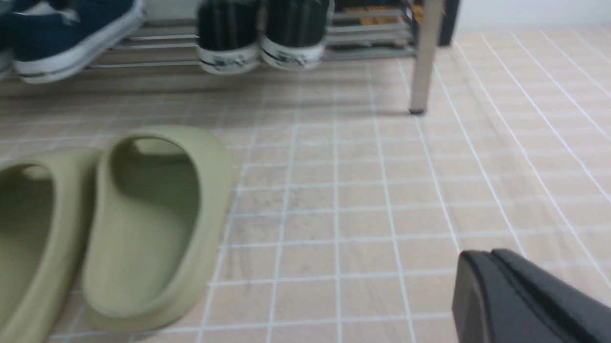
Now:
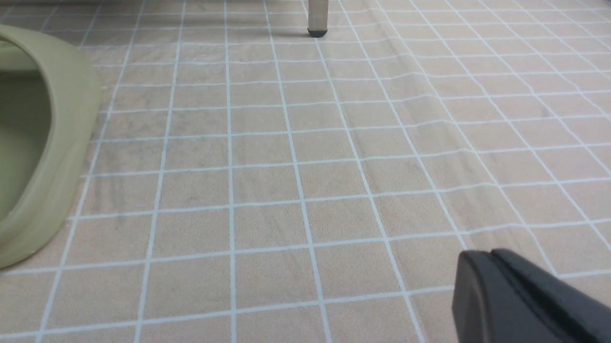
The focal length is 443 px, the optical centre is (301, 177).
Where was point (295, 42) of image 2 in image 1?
[396, 121]
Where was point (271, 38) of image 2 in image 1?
[374, 117]
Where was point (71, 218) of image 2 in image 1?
[209, 284]
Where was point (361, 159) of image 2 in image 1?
[456, 234]
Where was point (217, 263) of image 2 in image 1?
[327, 330]
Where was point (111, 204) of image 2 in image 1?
[241, 273]
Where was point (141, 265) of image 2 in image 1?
[265, 328]
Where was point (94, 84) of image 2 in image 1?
[229, 167]
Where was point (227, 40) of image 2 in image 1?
[335, 120]
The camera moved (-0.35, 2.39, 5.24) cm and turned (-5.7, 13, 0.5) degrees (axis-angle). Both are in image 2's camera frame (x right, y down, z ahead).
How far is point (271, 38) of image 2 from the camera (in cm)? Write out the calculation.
Same point in image 1: (374, 117)
Lens distortion: small
Without the rotation = (374, 117) rotated by (5.7, -13, -0.5) degrees = (272, 72)
Shift in y = 72 - 38 = 34 px
Pixels from centre = 72 - 177 = -105 px
Depth = (focal length · move down - pixels from centre · move ahead) / shift = (443 · 2.39 - (-105) · 5.24) / 34 = (1058.77 - (-550.2)) / 34 = 1608.97 / 34 = 47.3 cm
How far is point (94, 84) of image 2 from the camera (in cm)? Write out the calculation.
Same point in image 1: (229, 167)
Lens distortion: small
Without the rotation = (229, 167) rotated by (5.7, -13, -0.5) degrees = (119, 121)
Shift in y = 121 - 84 = 37 px
Pixels from centre = 121 - 177 = -56 px
Depth = (focal length · move down - pixels from centre · move ahead) / shift = (443 · 2.39 - (-56) · 5.24) / 37 = (1058.77 - (-293.44)) / 37 = 1352.21 / 37 = 36.5 cm
